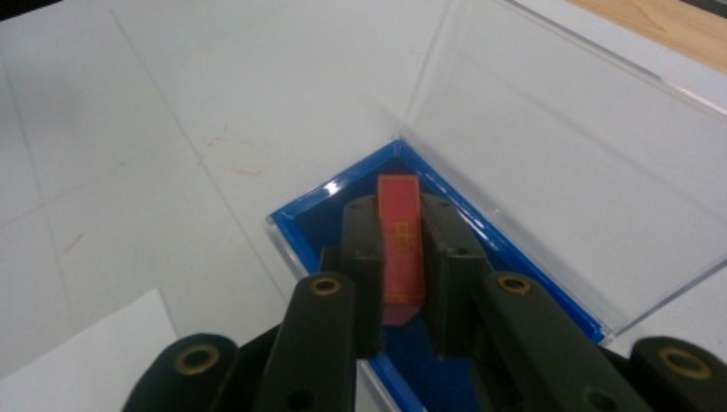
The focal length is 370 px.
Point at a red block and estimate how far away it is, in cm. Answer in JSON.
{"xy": [400, 203], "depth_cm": 9.7}
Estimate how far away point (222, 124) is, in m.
0.249
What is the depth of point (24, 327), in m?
0.184
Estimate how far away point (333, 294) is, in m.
0.068
